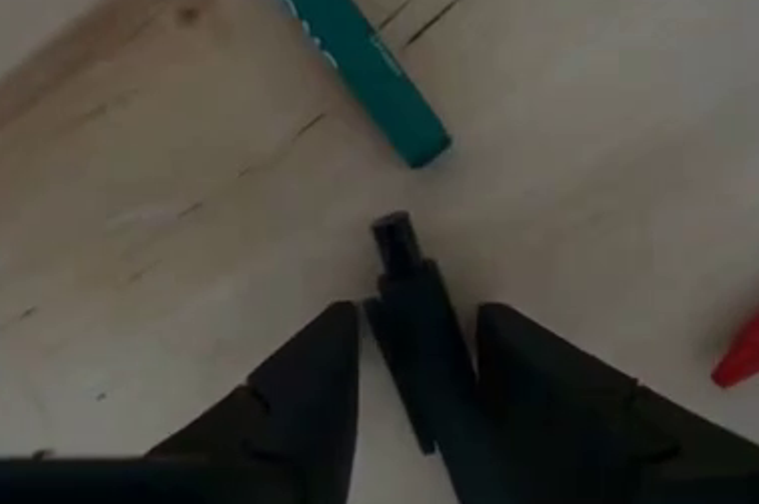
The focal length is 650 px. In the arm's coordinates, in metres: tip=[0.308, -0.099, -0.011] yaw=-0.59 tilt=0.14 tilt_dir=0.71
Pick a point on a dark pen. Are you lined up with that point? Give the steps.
Dark pen: pixel (411, 367)
Going straight down, the gripper lands at: (426, 336)
Gap right in the picture: about -0.002 m
Gap up in the picture: about -0.005 m
Picture right, in the arm's axes = (cos(yaw), sin(yaw)) = (cos(-0.59), sin(-0.59)) = (0.831, -0.556)
Picture up, in the arm's axes = (-sin(yaw), cos(yaw)) = (0.556, 0.831)
Move = gap right * picture right + gap up * picture up = -0.002 * (0.831, -0.556) + (-0.005) * (0.556, 0.831) = (-0.004, -0.003) m
Goal = tip + move = (0.308, -0.099) + (-0.004, -0.003) = (0.304, -0.102) m
Distance to move = sqrt((-0.004)^2 + (-0.003)^2) = 0.005 m
Lined up (within 0.02 m)? 0.005 < 0.02, so yes
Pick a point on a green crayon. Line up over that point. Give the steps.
Green crayon: pixel (321, 7)
Going straight down, the gripper lands at: (426, 336)
Gap right in the picture: about -0.016 m
Gap up in the picture: about 0.052 m
Picture right, in the arm's axes = (cos(yaw), sin(yaw)) = (cos(-0.59), sin(-0.59)) = (0.831, -0.556)
Picture up, in the arm's axes = (-sin(yaw), cos(yaw)) = (0.556, 0.831)
Move = gap right * picture right + gap up * picture up = -0.016 * (0.831, -0.556) + 0.052 * (0.556, 0.831) = (0.016, 0.052) m
Goal = tip + move = (0.308, -0.099) + (0.016, 0.052) = (0.324, -0.047) m
Distance to move = sqrt(0.016^2 + 0.052^2) = 0.054 m
Lined up before moving (within 0.02 m)? 0.054 >= 0.02, so no
